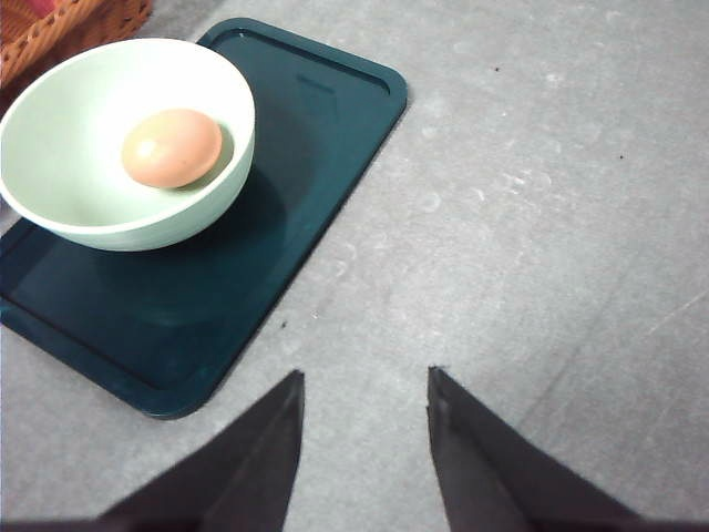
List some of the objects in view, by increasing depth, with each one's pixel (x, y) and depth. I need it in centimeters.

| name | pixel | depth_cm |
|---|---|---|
| dark green tray | [158, 330] | 27.1 |
| brown egg | [172, 147] | 27.7 |
| brown wicker basket | [31, 44] | 27.8 |
| light green bowl | [61, 171] | 27.8 |

